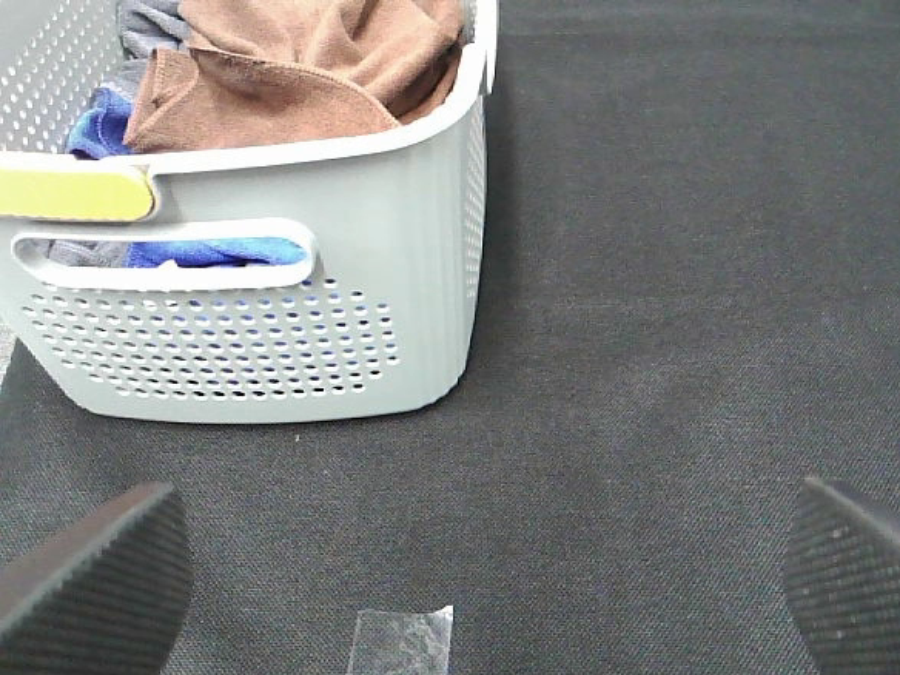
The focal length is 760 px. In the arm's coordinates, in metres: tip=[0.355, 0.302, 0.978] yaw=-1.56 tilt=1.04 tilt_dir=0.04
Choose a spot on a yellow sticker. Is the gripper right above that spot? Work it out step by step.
Yellow sticker: at (74, 190)
Where the gripper would land: below the picture
Offset right in the picture ≈ -0.148 m
Offset up in the picture ≈ 0.161 m
Picture right, in the arm's axes = (cos(yaw), sin(yaw)) = (cos(-1.56), sin(-1.56)) = (0.011, -1.000)
Picture up, in the arm's axes = (-sin(yaw), cos(yaw)) = (1.000, 0.011)
Move = offset right × picture right + offset up × picture up = -0.148 × (0.011, -1.000) + 0.161 × (1.000, 0.011) = (0.159, 0.150) m
Target = tip + move = (0.355, 0.302) + (0.159, 0.150) = (0.514, 0.452) m
Distance to move = √(0.159² + 0.150²) = 0.219 m
Lined up (within 0.02 m)? 0.219 ≥ 0.02, so no
